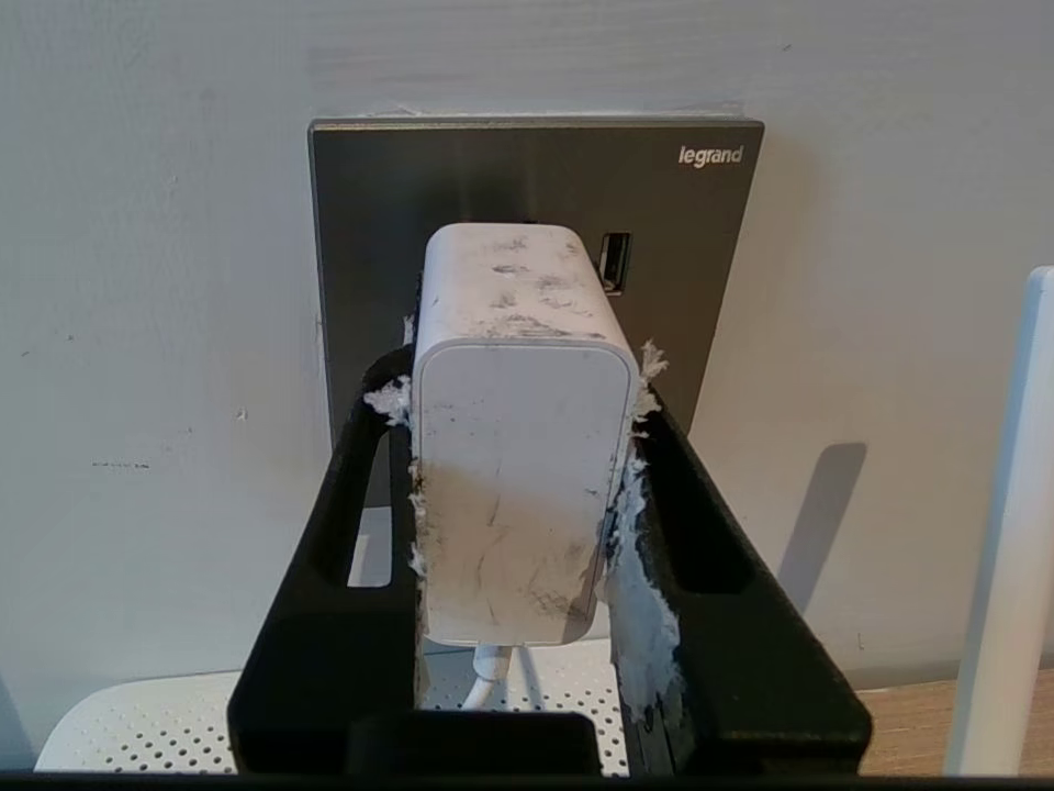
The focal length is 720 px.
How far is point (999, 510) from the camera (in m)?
0.126
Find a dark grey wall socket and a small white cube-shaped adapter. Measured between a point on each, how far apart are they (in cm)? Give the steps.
Dark grey wall socket: at (634, 179), depth ≈ 13.0 cm
Small white cube-shaped adapter: at (526, 377), depth ≈ 9.2 cm
Gap in the image plane ≈ 4.5 cm
Depth gap = 13.0 - 9.2 = 3.8 cm
Total distance = √(gap in the image plane² + depth gap²) = √(4.5² + 3.8²) = 5.9 cm
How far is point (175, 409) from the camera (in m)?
0.156
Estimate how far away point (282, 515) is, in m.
0.175
